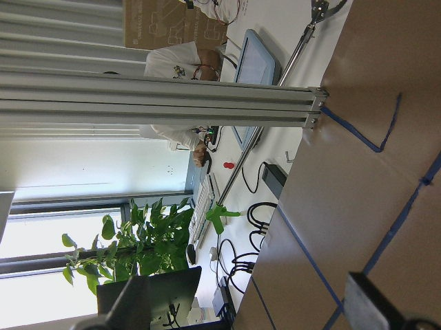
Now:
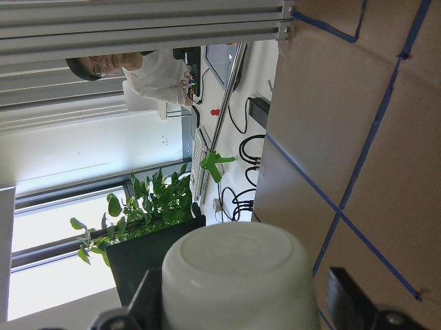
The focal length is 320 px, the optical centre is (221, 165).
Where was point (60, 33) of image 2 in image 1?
[106, 103]
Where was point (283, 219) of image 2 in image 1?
[282, 294]
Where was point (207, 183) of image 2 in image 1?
[208, 229]
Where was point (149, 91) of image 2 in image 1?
[165, 131]
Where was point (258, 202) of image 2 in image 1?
[259, 270]
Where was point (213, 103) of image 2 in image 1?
[227, 155]
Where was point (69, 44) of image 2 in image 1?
[112, 112]
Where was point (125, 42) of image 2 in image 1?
[162, 116]
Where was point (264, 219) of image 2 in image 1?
[262, 289]
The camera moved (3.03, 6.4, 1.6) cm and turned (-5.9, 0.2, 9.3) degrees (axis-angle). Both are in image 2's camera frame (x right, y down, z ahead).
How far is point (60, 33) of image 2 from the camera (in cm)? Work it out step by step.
Match in image 1: (106, 103)
Lens distortion: small
Corrected for the turn = (106, 103) rotated by (5.9, -0.2, -9.3) degrees = (91, 88)
Disparity in y = 88 - 33 = 55 px
Pixels from centre = 88 - 165 = -77 px
Depth = (focal length * move down - pixels from centre * move ahead) / disparity = (320 * 6.4 - (-77) * 1.6) / 55 = (2048 - (-123.2)) / 55 = 2171.2 / 55 = 39.5 cm
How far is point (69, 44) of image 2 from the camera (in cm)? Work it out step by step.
Match in image 1: (112, 112)
Lens distortion: small
Corrected for the turn = (112, 112) rotated by (5.9, -0.2, -9.3) degrees = (99, 97)
Disparity in y = 97 - 44 = 53 px
Pixels from centre = 97 - 165 = -68 px
Depth = (focal length * move down - pixels from centre * move ahead) / disparity = (320 * 6.4 - (-68) * 1.6) / 53 = (2048 - (-108.8)) / 53 = 2156.8 / 53 = 40.7 cm
